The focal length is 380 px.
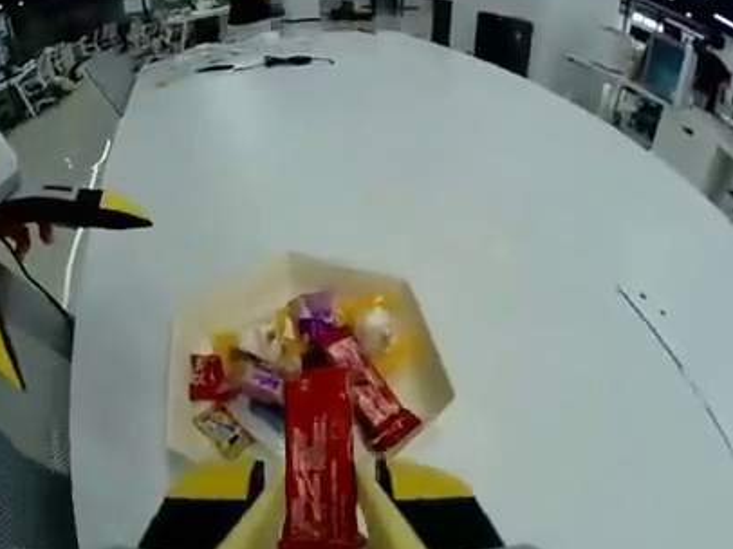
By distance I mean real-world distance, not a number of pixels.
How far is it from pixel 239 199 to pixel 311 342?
0.860 ft

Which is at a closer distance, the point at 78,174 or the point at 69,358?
the point at 69,358

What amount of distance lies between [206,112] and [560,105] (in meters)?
0.913

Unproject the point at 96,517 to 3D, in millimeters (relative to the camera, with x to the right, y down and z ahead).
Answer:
(-190, 176, 180)

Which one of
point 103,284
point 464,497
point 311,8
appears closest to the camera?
point 464,497

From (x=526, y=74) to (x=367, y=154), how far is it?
8.237 ft

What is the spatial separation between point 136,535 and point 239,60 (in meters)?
1.229

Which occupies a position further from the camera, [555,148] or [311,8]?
[311,8]

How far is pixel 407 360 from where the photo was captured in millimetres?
283

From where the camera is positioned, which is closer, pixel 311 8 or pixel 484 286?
pixel 484 286

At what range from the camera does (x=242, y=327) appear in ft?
1.022

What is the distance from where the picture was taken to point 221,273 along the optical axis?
364 mm

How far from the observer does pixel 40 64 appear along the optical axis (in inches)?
125.50

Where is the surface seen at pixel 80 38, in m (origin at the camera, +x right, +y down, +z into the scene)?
(-4.317, -3.878, 3.838)

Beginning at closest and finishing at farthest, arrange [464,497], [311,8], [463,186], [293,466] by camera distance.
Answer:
[464,497]
[293,466]
[463,186]
[311,8]

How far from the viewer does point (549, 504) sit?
0.217 meters

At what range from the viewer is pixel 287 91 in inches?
31.23

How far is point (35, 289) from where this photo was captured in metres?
0.278

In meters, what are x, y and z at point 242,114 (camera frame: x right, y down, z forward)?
(-0.237, -0.322, 0.681)

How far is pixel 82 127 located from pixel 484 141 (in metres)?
3.974

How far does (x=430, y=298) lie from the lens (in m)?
0.355

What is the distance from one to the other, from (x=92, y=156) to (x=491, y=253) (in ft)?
10.110

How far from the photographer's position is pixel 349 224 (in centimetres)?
42.8
